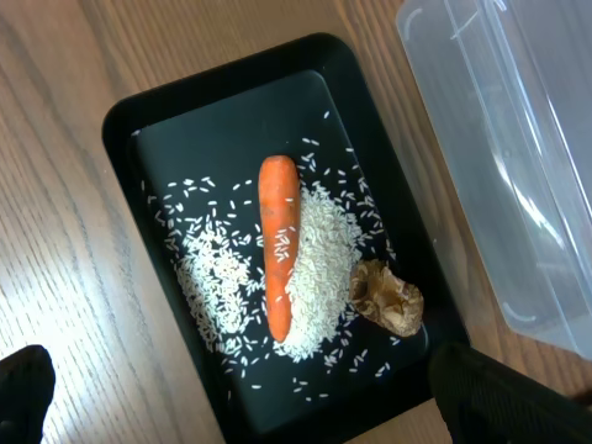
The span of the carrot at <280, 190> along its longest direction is fourteen centimetres.
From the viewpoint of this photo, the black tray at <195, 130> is thirty-one centimetres away.
